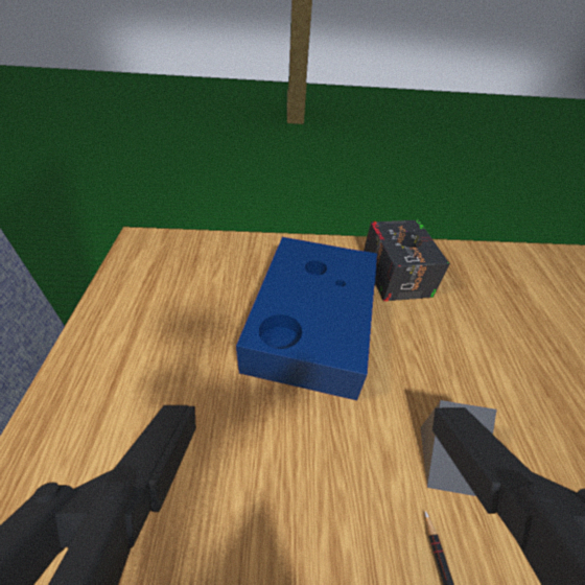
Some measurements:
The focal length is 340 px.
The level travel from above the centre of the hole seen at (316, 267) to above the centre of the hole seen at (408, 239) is 139 mm.
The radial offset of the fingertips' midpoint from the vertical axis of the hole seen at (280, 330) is 170 mm.
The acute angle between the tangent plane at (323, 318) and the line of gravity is 90 degrees.
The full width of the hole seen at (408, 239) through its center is 37 mm.
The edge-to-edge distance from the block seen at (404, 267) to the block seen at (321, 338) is 7 mm.
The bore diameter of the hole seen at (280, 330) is 45 mm.
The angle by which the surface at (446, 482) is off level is 46 degrees.
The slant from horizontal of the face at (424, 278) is 90 degrees.
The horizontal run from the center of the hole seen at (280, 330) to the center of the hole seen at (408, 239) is 231 mm.
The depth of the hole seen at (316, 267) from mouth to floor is 22 mm.
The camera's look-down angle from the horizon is 45 degrees.
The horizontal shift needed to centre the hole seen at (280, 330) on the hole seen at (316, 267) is 111 mm.
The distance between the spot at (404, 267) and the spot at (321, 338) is 155 mm.
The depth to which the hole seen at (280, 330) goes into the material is 21 mm.
